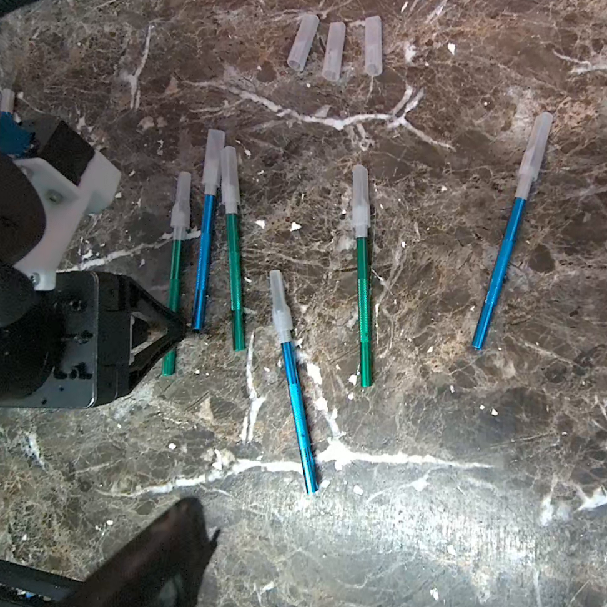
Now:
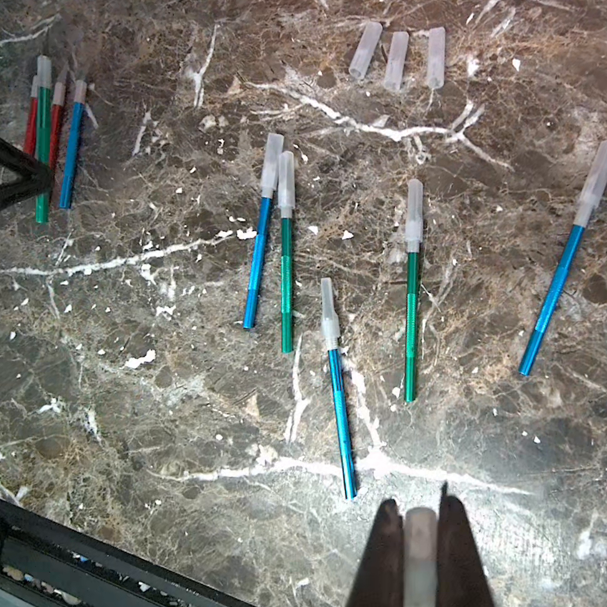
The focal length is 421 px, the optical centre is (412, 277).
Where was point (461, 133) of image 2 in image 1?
[403, 117]
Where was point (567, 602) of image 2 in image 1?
[534, 570]
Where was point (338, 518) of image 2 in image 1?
[300, 515]
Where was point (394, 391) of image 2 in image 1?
[351, 379]
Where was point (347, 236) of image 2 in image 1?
[295, 227]
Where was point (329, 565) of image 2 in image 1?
[294, 565]
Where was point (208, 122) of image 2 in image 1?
[146, 123]
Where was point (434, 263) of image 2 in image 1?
[383, 247]
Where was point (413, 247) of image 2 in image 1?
[360, 232]
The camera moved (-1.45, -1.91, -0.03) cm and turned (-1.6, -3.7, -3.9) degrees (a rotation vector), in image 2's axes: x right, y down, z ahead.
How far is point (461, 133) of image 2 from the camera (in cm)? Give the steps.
In image 1: (403, 117)
Lens distortion: small, but non-square pixels can throw off triangulation
Depth by eye ≈ 29.8 cm
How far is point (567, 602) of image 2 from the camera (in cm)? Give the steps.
In image 1: (534, 570)
Lens distortion: small, but non-square pixels can throw off triangulation
Depth by eye ≈ 24.9 cm
